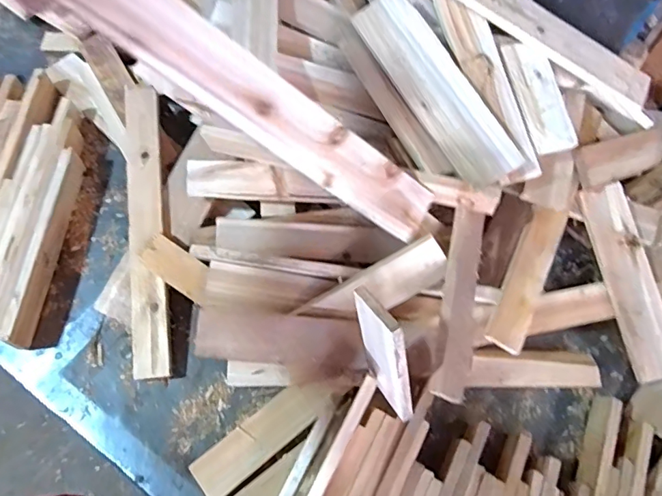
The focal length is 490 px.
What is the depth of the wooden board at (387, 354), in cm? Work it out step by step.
Edges: (373, 296), (398, 417)
Actual size ≈ 13.9 cm
Size in pixels = √((398 - 373)² + (417 - 296)²) = 124 px
Depth = focal length × actual size / size in pixels = 490 × 13.9 / 124 = 54.9 cm
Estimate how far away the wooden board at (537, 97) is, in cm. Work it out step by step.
Edges: (511, 39), (553, 153)
Actual size ≈ 16.7 cm
Size in pixels = √((553 - 511)² + (153 - 39)²) = 121 px
Depth = focal length × actual size / size in pixels = 490 × 16.7 / 121 = 67.6 cm
